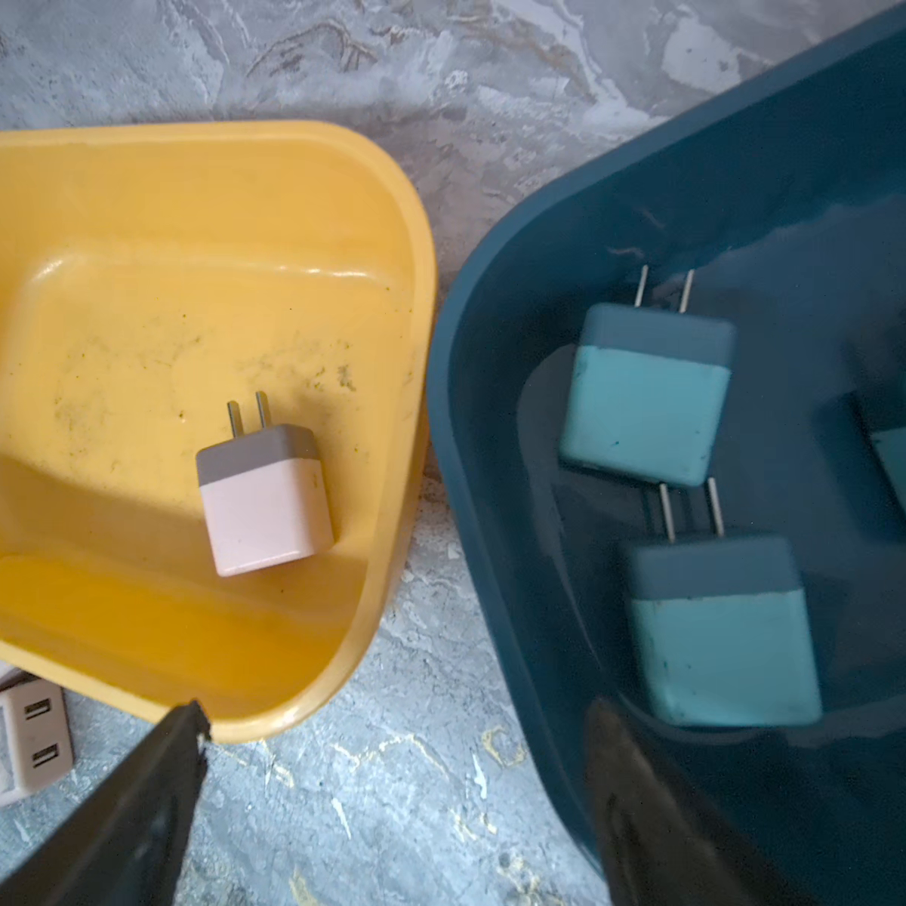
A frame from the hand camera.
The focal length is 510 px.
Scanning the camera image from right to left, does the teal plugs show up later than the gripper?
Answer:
no
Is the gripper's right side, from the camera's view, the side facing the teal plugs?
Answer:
yes
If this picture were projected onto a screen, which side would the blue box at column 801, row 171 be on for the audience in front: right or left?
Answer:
right
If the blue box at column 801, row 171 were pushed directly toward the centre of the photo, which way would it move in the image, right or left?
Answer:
left
